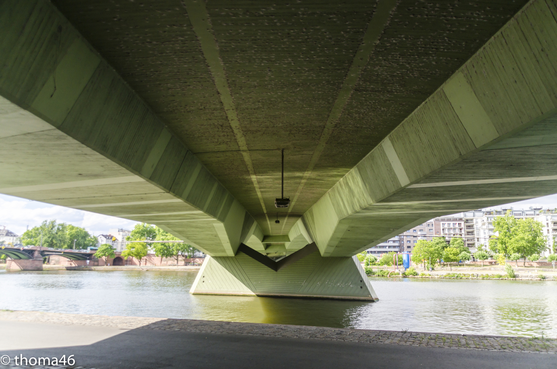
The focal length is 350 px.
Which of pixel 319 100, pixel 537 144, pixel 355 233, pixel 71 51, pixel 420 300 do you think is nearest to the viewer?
pixel 71 51

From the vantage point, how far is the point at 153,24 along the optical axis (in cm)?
393

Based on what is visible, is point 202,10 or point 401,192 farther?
point 401,192

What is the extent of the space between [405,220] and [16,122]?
11.7 meters

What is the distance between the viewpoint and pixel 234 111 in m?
6.27

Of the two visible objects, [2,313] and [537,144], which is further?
[2,313]

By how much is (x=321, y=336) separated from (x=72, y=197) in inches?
283

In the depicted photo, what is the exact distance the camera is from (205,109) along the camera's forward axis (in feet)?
20.3

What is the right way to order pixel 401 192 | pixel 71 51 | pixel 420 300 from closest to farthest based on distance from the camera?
1. pixel 71 51
2. pixel 401 192
3. pixel 420 300

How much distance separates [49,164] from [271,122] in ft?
12.6

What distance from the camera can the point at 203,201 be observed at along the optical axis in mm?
11125

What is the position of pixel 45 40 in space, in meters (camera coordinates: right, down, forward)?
(-2.42, -1.50, 3.63)

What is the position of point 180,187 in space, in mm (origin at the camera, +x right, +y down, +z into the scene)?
(-2446, 81, 8656)

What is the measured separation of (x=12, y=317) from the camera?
11117 millimetres

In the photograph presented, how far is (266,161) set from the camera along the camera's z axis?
9.52 m

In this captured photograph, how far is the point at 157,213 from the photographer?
1135 cm

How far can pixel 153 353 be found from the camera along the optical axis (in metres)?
7.61

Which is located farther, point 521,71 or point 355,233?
point 355,233

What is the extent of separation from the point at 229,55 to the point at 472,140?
366 centimetres

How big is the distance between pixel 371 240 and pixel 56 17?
16.3m

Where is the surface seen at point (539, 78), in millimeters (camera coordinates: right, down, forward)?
(2852, -1159, 3805)

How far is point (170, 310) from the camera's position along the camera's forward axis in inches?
803

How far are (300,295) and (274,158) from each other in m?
18.4
